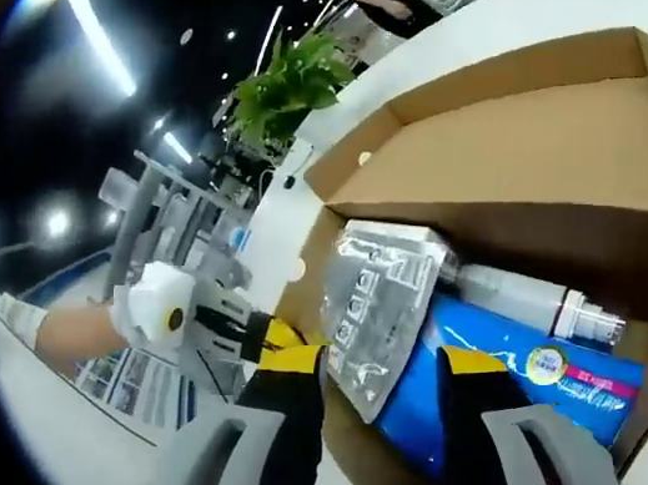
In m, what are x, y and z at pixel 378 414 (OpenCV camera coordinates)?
(0.028, 0.105, 0.132)

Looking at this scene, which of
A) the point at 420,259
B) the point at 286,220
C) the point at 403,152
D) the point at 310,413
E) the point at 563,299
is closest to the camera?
the point at 310,413

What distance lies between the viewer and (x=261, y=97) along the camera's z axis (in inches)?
22.03

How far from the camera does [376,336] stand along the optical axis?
6.28 inches

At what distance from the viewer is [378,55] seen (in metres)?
4.21

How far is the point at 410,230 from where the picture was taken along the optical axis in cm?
17.3

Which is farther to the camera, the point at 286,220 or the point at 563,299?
the point at 286,220

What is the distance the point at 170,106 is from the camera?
2.99 meters

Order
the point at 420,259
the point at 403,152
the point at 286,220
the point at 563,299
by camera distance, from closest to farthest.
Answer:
the point at 563,299
the point at 420,259
the point at 403,152
the point at 286,220

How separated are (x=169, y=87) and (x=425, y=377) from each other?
406.7 cm

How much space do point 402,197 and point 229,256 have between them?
2.40 m

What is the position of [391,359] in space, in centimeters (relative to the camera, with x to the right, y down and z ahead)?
(3.7, 6.9, 13.9)

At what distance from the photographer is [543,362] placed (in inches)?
2.74

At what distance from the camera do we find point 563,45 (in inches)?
3.40

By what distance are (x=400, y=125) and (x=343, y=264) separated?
19.8 centimetres

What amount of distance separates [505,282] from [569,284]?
0.05 metres

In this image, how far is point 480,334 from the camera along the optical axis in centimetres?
10.5

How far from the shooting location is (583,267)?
8.3cm

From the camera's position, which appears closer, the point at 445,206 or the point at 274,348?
the point at 445,206

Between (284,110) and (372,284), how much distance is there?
0.50 metres

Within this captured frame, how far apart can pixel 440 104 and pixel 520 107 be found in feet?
0.36

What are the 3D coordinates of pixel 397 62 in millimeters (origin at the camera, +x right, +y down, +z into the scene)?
(210, -576, 673)

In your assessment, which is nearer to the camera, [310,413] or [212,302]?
[310,413]
